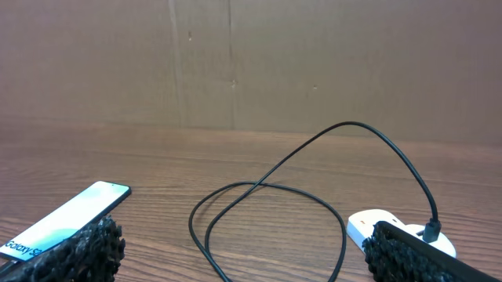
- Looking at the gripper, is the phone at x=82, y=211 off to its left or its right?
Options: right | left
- left
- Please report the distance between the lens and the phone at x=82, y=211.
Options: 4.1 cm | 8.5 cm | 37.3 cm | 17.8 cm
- 37.3 cm
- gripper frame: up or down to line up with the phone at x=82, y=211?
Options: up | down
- down
